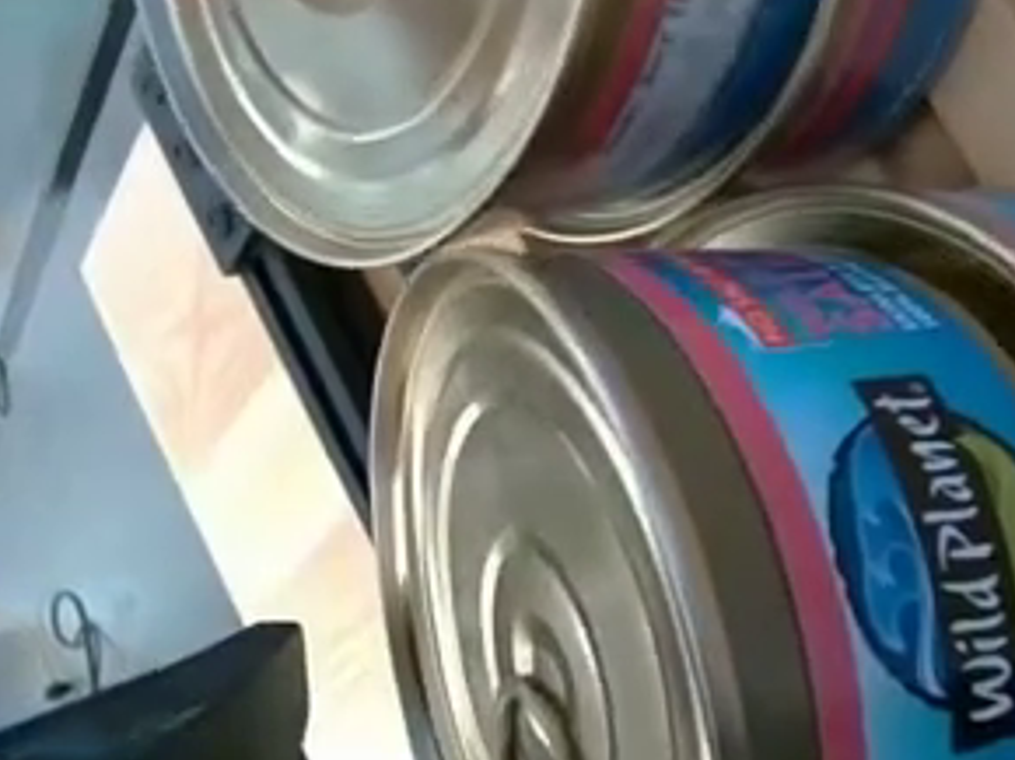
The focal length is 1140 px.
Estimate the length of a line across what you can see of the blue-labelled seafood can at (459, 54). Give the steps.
Physical size ≈ 8.5 cm
Edges: (155, 54), (817, 54)
Size in the image = 817 - 155 = 662 px
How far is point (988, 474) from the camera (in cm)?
9.8
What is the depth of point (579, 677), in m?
0.10
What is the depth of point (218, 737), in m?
0.09
